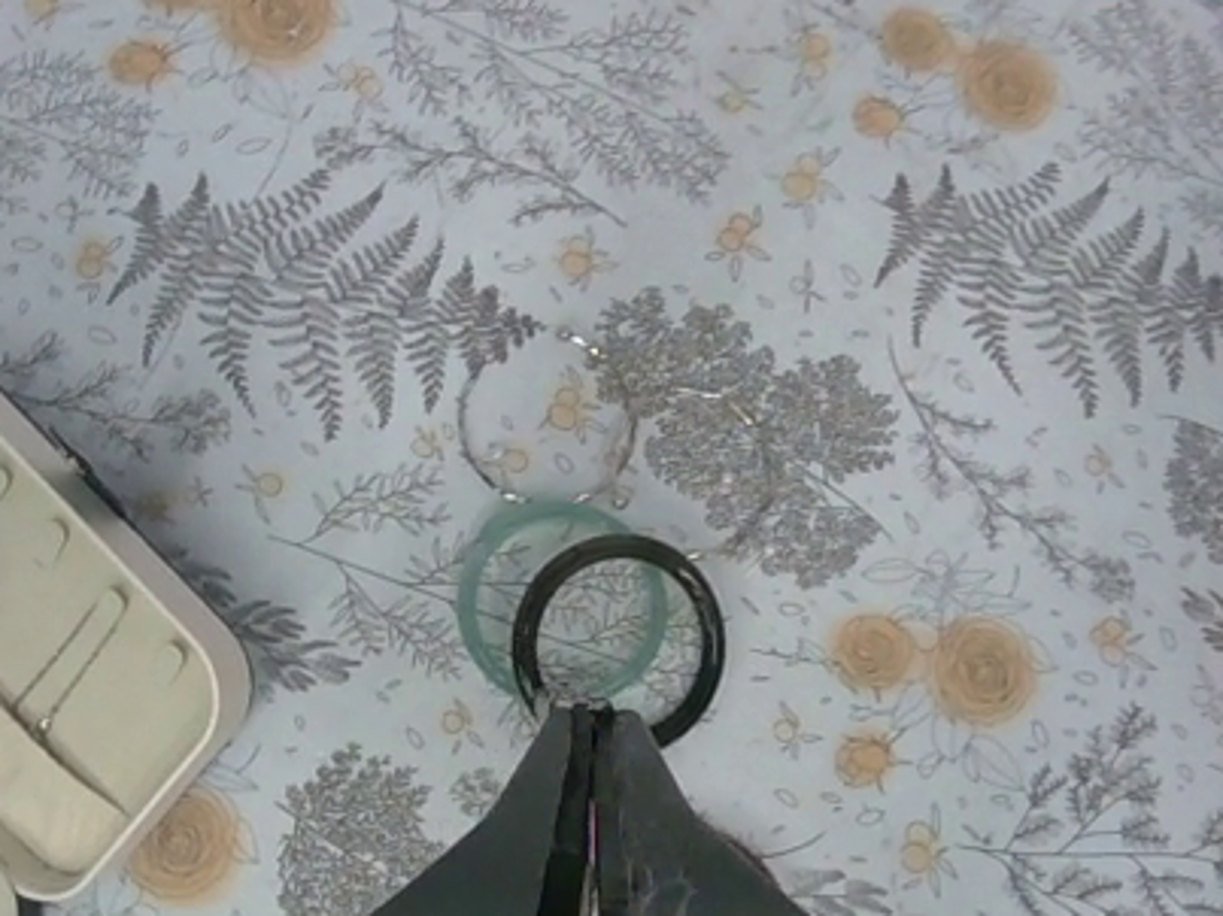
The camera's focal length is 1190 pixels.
Prompt: If the goal is to get the case at pixel (16,687) nearer the photo's vertical midline, should I tap its left or right side?
Response: left

Prompt: With columns numbered from the right edge, is the column shift that would bring the case at pixel (16,687) to the centre negative or positive?
Response: negative

